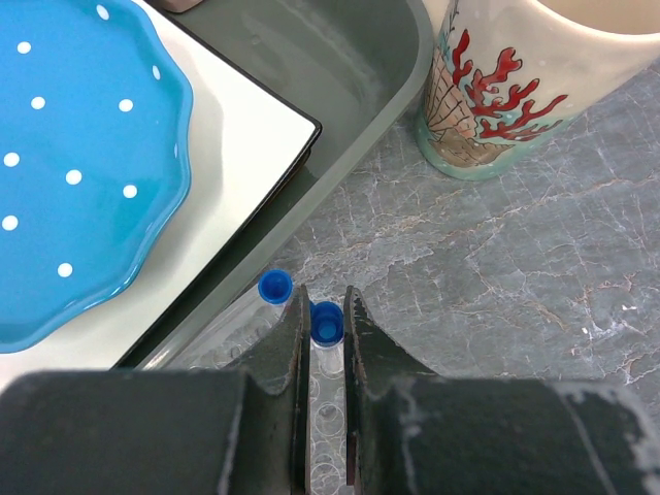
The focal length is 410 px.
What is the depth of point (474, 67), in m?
0.17
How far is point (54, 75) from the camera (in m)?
0.21
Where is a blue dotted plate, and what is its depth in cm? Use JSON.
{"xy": [97, 98], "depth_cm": 20.8}
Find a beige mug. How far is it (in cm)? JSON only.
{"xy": [521, 66], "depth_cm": 15.8}
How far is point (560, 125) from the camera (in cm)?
19.5
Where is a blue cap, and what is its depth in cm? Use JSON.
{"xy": [275, 284], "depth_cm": 15.6}
